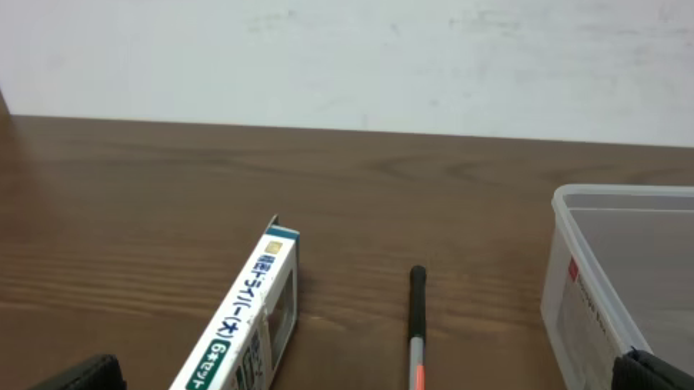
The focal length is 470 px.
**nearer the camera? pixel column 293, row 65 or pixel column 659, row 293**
pixel column 659, row 293

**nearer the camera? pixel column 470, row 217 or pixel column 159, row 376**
pixel column 159, row 376

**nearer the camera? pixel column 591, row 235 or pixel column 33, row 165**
pixel column 591, row 235

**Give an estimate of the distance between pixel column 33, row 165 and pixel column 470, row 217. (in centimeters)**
49.5

